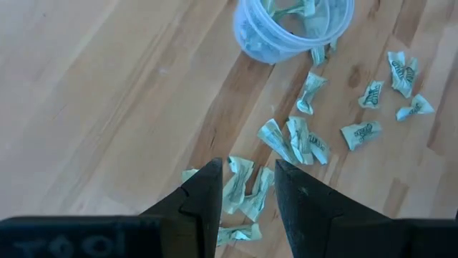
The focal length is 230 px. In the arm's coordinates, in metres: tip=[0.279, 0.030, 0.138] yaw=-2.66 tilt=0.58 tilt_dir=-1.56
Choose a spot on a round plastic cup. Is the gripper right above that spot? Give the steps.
Round plastic cup: pixel (268, 42)
Spot straight below the gripper: (202, 170)
Gap right in the picture ~ 0.052 m
Gap up in the picture ~ 0.122 m
Picture right, in the arm's axes = (cos(yaw), sin(yaw)) = (cos(-2.66), sin(-2.66)) = (-0.886, -0.463)
Picture up, in the arm's axes = (-sin(yaw), cos(yaw)) = (0.463, -0.886)
Move = gap right * picture right + gap up * picture up = 0.052 * (-0.886, -0.463) + 0.122 * (0.463, -0.886) = (0.010, -0.132) m
Target = tip + move = (0.279, 0.030) + (0.010, -0.132) = (0.289, -0.102) m
Length of the move = sqrt(0.010**2 + (-0.132)**2) = 0.132 m
Lined up (within 0.02 m)? 0.132 >= 0.02, so no
